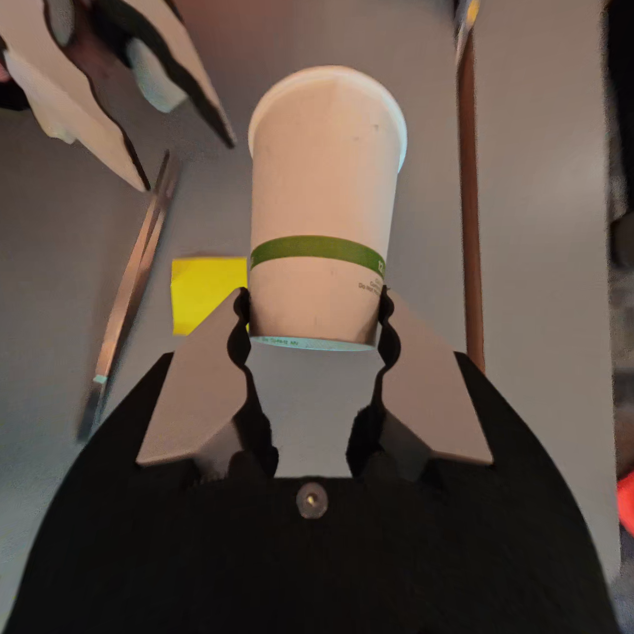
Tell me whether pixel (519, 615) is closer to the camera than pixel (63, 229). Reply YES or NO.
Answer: YES
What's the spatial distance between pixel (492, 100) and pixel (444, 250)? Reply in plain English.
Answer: A straight line from pixel (492, 100) to pixel (444, 250) would be 7.0 in long.
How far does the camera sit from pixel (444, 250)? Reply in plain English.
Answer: From where the picture was taken, pixel (444, 250) is about 11.8 in away.
